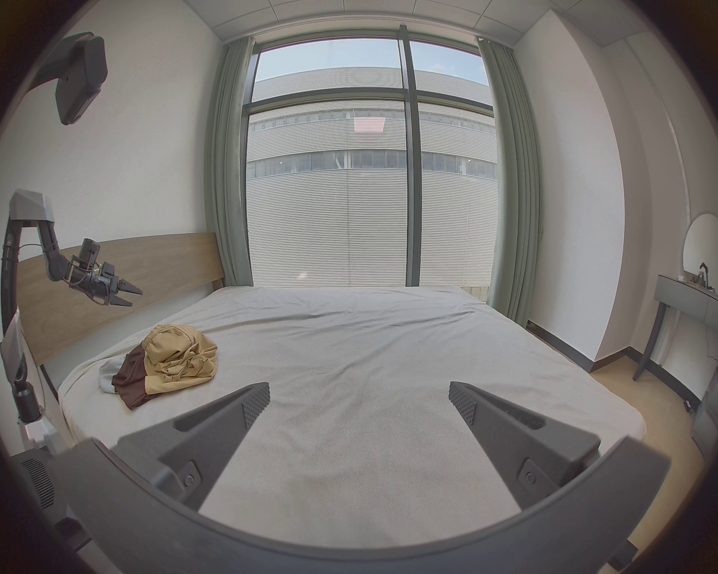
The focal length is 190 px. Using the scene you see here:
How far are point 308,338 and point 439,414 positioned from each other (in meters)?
0.528

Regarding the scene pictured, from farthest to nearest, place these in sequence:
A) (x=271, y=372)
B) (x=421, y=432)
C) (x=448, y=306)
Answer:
1. (x=448, y=306)
2. (x=271, y=372)
3. (x=421, y=432)

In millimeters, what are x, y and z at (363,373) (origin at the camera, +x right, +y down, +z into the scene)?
(15, 250, 540)

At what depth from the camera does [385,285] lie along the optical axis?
1634 mm

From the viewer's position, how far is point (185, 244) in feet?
3.459

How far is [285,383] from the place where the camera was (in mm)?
493

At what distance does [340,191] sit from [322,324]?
1.108 metres

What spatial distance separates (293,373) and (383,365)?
0.273 metres

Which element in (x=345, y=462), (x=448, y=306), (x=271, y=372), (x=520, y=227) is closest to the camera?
(x=345, y=462)

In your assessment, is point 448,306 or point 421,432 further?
point 448,306

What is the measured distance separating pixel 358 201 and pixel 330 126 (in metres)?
0.706

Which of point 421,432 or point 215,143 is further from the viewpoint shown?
point 215,143

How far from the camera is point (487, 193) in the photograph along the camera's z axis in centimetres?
132.0

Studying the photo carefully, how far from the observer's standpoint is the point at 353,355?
0.629 meters

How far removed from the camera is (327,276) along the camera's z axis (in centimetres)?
160.5

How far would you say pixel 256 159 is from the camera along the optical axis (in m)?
1.369

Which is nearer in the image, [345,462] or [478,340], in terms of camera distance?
[345,462]

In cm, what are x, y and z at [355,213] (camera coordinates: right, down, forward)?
(-2.4, -58.8, 149.5)

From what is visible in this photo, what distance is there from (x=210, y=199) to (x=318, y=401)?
1.729 meters

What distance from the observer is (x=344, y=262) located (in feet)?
5.200

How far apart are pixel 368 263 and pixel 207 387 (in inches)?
53.42

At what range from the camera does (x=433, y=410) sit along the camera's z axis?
386 millimetres

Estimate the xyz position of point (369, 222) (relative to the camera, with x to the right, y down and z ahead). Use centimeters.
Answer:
(9.0, -51.9, 151.4)
